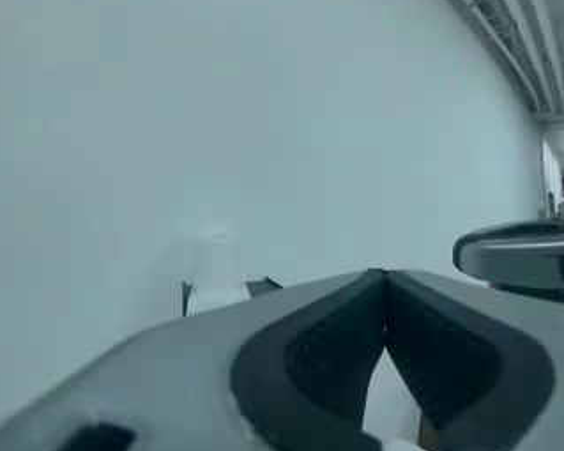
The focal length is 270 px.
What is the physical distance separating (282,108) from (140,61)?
303mm

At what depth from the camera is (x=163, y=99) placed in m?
0.464

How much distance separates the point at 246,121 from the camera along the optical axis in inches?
21.56

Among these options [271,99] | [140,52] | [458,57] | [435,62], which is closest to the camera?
[140,52]

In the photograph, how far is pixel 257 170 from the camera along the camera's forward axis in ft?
1.890

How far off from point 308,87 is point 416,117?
502mm

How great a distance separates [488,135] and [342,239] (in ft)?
4.542

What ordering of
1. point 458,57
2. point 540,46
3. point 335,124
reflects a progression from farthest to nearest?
point 540,46 → point 458,57 → point 335,124

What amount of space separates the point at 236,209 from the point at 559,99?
3617mm

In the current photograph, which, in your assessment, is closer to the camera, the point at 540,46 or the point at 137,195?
the point at 137,195

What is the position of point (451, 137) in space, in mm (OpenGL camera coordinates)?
(765, 382, -1004)

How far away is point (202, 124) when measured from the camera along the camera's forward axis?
1.661 ft

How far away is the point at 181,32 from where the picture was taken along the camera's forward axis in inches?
17.63

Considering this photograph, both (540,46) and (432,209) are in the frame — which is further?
(540,46)

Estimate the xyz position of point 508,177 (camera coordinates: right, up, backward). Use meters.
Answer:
(1.710, 0.273, -1.548)

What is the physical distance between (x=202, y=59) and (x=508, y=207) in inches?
85.36

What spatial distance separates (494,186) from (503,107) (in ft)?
2.544

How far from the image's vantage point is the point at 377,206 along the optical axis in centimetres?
77.5

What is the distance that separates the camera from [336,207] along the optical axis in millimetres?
694

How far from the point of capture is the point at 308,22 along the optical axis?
570 mm

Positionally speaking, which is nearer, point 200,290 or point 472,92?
point 200,290

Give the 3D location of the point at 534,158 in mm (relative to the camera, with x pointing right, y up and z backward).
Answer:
(3063, 651, -2245)

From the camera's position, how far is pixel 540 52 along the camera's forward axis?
1181 millimetres
